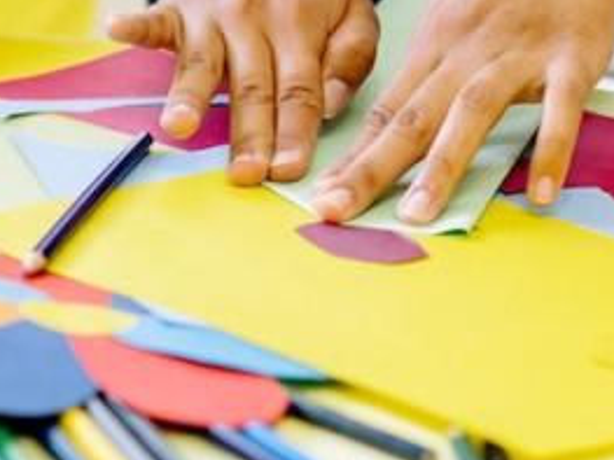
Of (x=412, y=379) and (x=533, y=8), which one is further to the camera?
(x=533, y=8)

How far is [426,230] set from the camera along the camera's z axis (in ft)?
2.34

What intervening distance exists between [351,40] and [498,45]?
0.28 feet

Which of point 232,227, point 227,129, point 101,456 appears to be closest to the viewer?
point 101,456

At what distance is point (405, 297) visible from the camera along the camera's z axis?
2.10 ft

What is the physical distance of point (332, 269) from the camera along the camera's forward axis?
2.18 feet

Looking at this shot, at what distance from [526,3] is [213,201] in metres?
0.20

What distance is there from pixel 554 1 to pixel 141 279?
293 mm

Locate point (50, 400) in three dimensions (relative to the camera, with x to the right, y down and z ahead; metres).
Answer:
(-0.07, 0.05, 0.54)

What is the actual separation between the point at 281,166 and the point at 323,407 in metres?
0.22

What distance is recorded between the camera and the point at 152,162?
79 cm

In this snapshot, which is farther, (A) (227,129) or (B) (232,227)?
(A) (227,129)

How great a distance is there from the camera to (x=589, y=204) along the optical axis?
75 centimetres

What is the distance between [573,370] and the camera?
1.90 feet

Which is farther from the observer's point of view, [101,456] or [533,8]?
[533,8]

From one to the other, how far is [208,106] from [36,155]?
103 mm

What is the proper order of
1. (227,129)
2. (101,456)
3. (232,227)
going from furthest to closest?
(227,129) → (232,227) → (101,456)

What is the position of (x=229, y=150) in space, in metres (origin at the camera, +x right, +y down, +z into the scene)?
(-0.03, -0.03, 0.79)

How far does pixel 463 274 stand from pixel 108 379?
17 centimetres

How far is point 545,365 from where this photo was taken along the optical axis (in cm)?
58

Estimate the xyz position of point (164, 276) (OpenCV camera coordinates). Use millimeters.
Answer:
(-49, 16, 652)

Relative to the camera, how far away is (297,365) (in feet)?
1.88

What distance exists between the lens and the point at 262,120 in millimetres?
799
